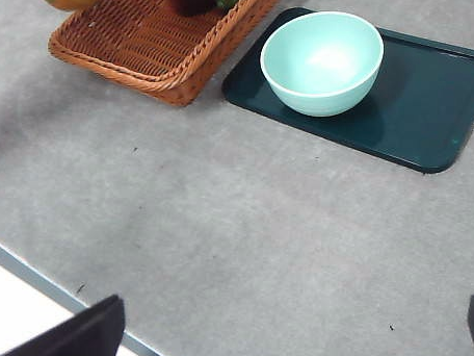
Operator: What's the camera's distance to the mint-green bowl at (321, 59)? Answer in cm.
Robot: 50.9 cm
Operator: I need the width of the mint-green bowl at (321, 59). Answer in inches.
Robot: 4.7 in
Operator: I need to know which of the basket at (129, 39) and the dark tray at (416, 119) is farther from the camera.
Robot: the basket
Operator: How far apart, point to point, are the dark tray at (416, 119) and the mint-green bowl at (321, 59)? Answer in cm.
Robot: 12.3 cm
